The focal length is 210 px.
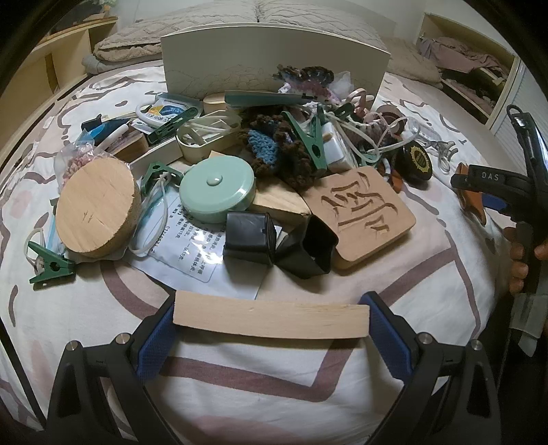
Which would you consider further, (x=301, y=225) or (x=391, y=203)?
(x=391, y=203)

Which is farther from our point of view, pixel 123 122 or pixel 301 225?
pixel 123 122

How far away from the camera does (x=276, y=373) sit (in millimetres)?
84

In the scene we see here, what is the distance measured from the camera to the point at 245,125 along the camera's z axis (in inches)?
5.94

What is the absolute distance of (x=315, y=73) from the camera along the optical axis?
0.454 feet

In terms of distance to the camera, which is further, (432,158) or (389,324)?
(432,158)

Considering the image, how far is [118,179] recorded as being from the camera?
102mm

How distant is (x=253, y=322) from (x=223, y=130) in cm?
14.4

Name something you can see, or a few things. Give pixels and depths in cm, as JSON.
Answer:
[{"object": "pale wooden block", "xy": [271, 320], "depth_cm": 8.9}, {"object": "round wooden disc", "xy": [96, 209], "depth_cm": 9.3}, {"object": "carved wooden plaque", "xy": [363, 209], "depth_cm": 13.1}, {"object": "white box", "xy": [274, 58], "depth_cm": 18.4}, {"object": "mint-green round case", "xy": [218, 188], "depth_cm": 11.9}]

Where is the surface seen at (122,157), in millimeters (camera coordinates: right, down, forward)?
(-124, -64, 133)

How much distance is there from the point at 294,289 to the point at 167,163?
145 mm

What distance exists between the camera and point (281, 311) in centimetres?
9.1

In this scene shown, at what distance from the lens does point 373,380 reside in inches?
3.23

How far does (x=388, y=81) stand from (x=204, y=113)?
1.839ft

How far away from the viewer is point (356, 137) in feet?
0.547

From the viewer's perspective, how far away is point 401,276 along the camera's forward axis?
4.51 inches

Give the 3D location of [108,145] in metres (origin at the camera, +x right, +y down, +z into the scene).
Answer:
(-0.151, -0.083, 0.138)
